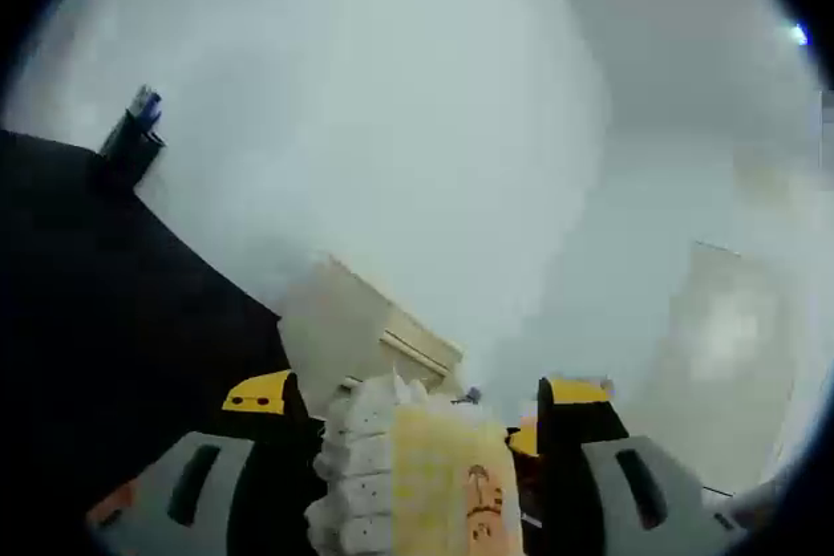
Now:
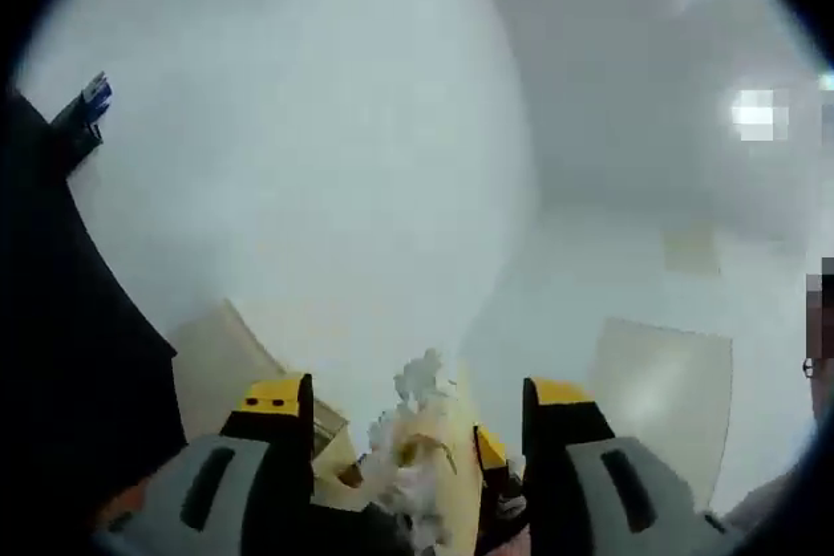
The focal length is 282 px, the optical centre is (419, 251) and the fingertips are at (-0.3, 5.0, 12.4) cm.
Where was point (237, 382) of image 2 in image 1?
[353, 327]
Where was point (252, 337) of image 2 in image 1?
[362, 282]
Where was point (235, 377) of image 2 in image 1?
[351, 323]
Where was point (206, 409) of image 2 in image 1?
[321, 359]
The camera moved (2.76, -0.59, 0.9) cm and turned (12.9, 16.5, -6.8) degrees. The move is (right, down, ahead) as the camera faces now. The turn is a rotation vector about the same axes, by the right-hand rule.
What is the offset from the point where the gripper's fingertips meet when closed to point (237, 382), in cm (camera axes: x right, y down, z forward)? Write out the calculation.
Same point in image 1: (353, 327)
Lens distortion: too large to triangulate
Estimated depth ≈ 20.9 cm
Right of the camera ≈ -17.8 cm
Down from the camera ≈ 12.8 cm
From the fingertips = (right, down, depth) − fingertips = (-17.8, 12.8, 20.9) − (-0.3, 5.0, 12.4) = (-17.5, 7.8, 8.5) cm
Between the fingers? no
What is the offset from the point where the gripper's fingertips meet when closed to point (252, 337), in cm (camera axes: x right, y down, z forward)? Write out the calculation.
Same point in image 1: (362, 282)
Lens distortion: too large to triangulate
Estimated depth ≈ 26.1 cm
Right of the camera ≈ -18.4 cm
Down from the camera ≈ 9.5 cm
From the fingertips = (right, down, depth) − fingertips = (-18.4, 9.5, 26.1) − (-0.3, 5.0, 12.4) = (-18.1, 4.5, 13.7) cm
Between the fingers? no
